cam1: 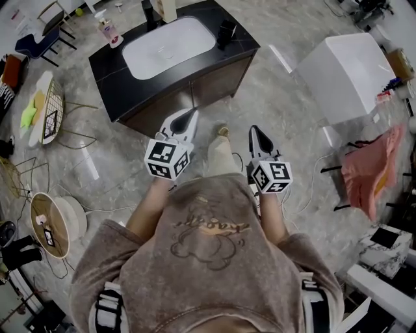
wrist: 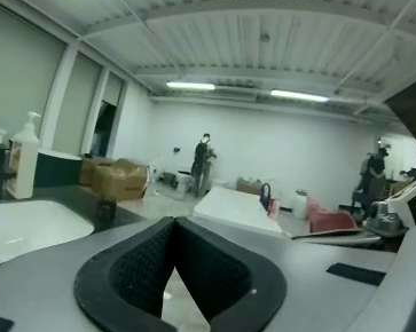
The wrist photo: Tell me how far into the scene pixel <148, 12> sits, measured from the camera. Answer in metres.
1.74 m

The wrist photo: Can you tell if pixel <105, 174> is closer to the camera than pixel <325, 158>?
Yes

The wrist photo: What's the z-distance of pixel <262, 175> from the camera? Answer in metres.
4.67 m

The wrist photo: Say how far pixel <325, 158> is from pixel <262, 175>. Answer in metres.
1.75 m

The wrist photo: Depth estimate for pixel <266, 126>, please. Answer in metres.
4.64 m

